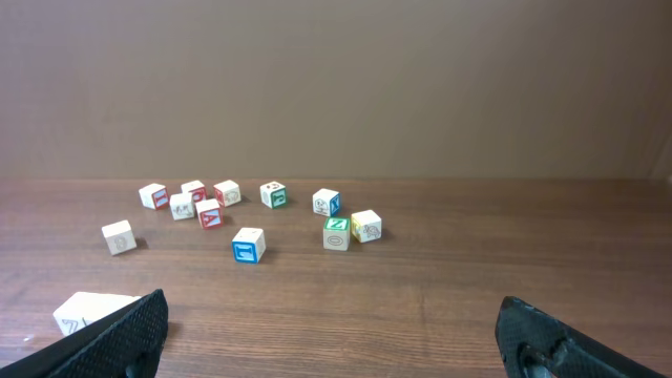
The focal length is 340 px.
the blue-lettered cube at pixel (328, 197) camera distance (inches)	20
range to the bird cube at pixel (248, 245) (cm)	41
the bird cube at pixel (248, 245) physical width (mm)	39
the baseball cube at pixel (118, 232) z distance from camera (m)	0.44
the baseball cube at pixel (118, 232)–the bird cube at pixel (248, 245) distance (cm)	18
